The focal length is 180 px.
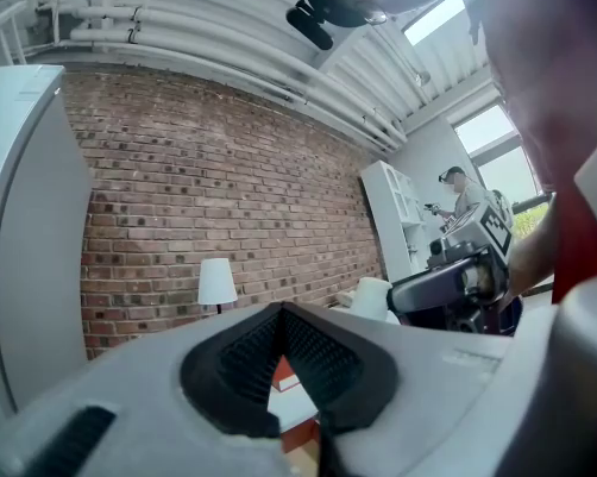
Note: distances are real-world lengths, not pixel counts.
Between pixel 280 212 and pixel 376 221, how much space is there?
1.11 meters

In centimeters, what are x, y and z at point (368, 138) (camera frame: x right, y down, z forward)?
(98.3, -133.7, 218.4)

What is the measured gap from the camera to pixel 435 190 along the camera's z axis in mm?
2219

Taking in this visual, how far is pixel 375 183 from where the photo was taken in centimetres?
174.5

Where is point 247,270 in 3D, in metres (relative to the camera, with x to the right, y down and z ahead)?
(-0.267, 0.175, 0.930)

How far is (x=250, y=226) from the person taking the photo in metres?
0.99

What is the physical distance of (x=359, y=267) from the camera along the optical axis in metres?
1.53

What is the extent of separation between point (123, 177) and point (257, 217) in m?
0.76

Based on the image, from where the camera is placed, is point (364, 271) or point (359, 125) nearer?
point (364, 271)

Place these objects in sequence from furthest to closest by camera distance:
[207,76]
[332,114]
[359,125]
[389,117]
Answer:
[389,117], [359,125], [332,114], [207,76]

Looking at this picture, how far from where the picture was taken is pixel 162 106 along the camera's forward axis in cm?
75.8

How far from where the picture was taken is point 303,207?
128.4 cm

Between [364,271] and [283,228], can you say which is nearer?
[283,228]

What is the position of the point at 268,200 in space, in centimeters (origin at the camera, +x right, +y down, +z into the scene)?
(-19.1, -24.2, 110.7)

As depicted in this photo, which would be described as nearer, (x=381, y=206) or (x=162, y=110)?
(x=162, y=110)

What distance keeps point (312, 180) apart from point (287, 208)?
0.41 m

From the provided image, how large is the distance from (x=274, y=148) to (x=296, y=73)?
92.6cm

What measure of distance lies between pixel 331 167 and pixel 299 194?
59.1 centimetres

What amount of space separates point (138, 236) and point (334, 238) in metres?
1.27

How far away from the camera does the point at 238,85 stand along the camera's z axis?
3.791 feet

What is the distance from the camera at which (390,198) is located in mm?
1650

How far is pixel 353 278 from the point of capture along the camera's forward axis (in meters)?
1.45

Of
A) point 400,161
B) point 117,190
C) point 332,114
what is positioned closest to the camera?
point 117,190
